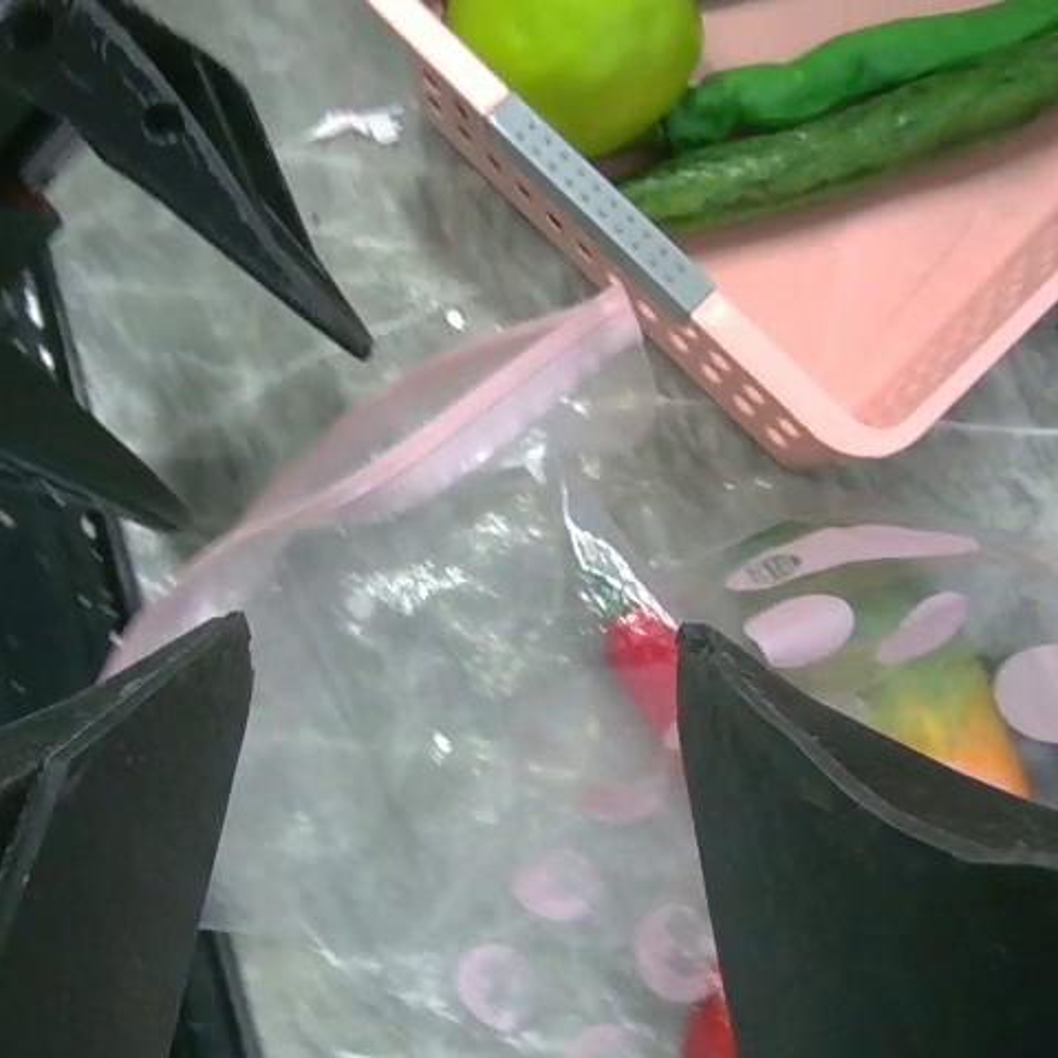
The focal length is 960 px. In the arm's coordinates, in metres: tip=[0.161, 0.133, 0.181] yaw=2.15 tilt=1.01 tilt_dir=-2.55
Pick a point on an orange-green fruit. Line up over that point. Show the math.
Orange-green fruit: at (596, 56)
Where the gripper would land: (485, 652)
Gap right in the picture ≈ 0.033 m
Gap up in the picture ≈ 0.173 m
Picture right, in the arm's axes = (cos(yaw), sin(yaw)) = (cos(2.15), sin(2.15)) = (-0.547, 0.837)
Picture up, in the arm's axes = (-sin(yaw), cos(yaw)) = (-0.837, -0.547)
Move = gap right × picture right + gap up × picture up = 0.033 × (-0.547, 0.837) + 0.173 × (-0.837, -0.547) = (-0.163, -0.067) m
New position = tip + move = (0.161, 0.133) + (-0.163, -0.067) = (-0.002, 0.066) m
Length of the move = √((-0.163)² + (-0.067)²) = 0.176 m
Lined up before moving (within 0.02 m)? 0.176 ≥ 0.02, so no
